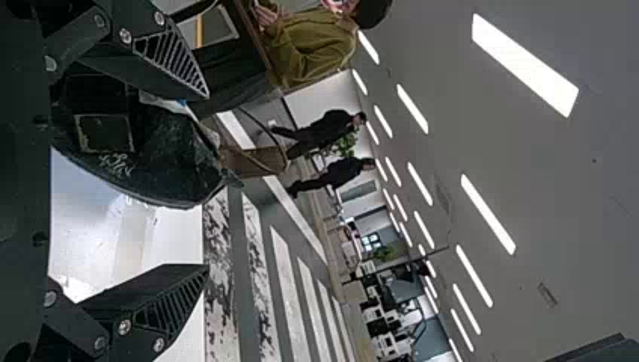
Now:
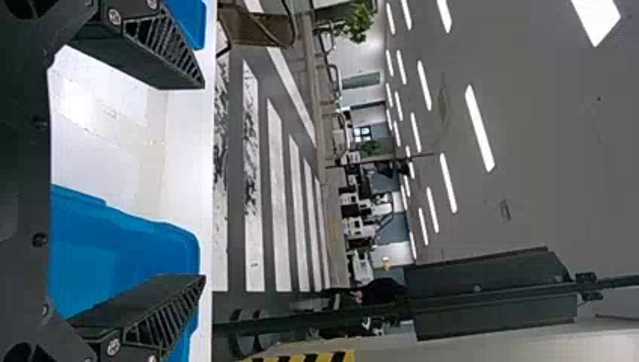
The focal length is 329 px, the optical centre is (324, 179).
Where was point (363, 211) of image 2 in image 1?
[392, 325]
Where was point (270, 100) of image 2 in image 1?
[273, 226]
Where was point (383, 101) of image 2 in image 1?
[384, 206]
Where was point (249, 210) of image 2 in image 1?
[265, 351]
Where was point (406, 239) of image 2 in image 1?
[447, 348]
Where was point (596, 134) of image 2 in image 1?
[608, 195]
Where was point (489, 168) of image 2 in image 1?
[510, 250]
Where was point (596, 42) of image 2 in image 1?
[566, 114]
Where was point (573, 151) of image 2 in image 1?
[592, 216]
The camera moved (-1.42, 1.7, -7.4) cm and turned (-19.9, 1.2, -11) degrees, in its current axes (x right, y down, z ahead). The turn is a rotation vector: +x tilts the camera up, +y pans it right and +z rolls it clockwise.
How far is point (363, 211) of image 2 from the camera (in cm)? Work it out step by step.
In image 1: (392, 325)
Lens distortion: small
Corrected for the turn = (392, 325) rotated by (19.9, -1.2, 11) degrees = (363, 211)
Shift in x = 363 − 363 = 0 px, too small to triangulate
Depth by eye ≈ 742.3 cm
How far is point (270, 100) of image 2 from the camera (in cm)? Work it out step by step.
In image 1: (273, 226)
Lens distortion: small
Corrected for the turn = (273, 226) rotated by (19.9, -1.2, 11) degrees = (268, 99)
Shift in x = 268 − 270 = -2 px, too small to triangulate
Depth by eye ≈ 409.7 cm
